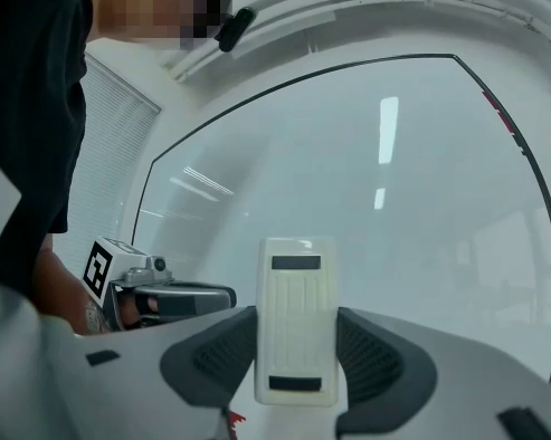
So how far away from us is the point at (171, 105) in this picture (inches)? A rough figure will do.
It's 47 inches away.
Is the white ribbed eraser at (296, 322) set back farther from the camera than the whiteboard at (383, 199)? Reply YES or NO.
NO
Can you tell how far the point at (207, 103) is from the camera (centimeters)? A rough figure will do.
139 centimeters or so.
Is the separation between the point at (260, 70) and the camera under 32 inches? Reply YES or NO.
NO
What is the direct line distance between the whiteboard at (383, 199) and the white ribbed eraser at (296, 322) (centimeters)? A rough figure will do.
About 22 centimeters, straight-line.
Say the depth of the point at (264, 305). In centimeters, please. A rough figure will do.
11 centimeters.
